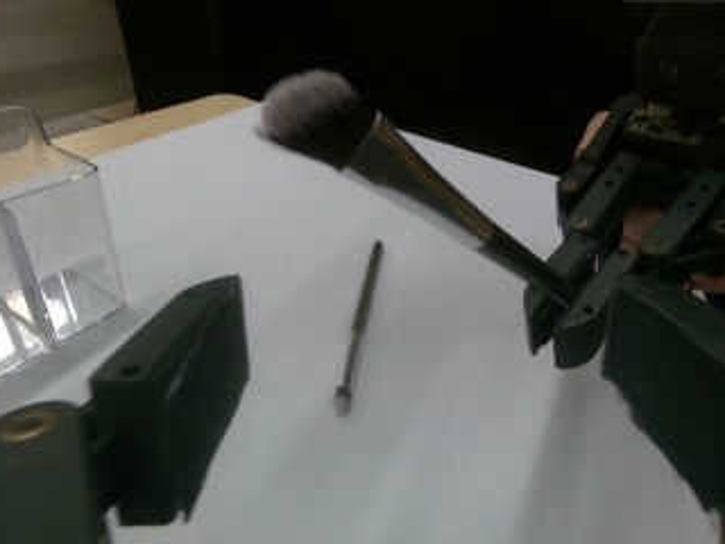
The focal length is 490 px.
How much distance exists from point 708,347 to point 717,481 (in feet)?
0.059

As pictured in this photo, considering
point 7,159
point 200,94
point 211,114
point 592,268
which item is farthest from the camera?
point 200,94

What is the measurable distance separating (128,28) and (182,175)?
1005 mm

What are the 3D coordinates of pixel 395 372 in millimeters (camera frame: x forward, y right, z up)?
(266, 18, -55)

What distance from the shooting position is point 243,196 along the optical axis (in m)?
0.404

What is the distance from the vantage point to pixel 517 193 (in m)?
0.457

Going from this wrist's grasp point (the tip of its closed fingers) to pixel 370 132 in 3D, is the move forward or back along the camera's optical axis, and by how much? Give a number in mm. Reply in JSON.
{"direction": "back", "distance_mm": 44}

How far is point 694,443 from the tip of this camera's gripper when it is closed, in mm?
59

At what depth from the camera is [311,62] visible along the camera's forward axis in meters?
1.213

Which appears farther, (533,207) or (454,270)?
(533,207)

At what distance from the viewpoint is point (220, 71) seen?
141.6 centimetres

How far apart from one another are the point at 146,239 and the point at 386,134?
30.9 cm

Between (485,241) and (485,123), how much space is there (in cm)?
98.8

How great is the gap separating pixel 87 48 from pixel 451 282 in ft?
5.301

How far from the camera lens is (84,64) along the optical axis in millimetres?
1510

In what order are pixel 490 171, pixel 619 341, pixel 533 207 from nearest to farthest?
pixel 619 341, pixel 533 207, pixel 490 171

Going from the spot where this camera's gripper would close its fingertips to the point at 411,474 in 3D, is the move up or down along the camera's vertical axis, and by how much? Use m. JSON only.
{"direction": "down", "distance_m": 0.083}

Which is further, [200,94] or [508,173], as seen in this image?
[200,94]

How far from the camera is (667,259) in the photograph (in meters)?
0.158

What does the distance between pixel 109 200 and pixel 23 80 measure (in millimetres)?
1336

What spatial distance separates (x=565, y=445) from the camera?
239 mm

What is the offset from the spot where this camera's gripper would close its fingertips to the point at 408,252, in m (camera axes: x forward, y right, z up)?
(0.249, 0.021, 0.022)

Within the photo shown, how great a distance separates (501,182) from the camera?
1.557 feet

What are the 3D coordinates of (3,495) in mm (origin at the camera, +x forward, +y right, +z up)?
(49, -35, -22)

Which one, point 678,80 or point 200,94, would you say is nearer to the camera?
point 678,80

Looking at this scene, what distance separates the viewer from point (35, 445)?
5.6cm

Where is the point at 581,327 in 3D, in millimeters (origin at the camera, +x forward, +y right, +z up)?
(146, 66, -17)
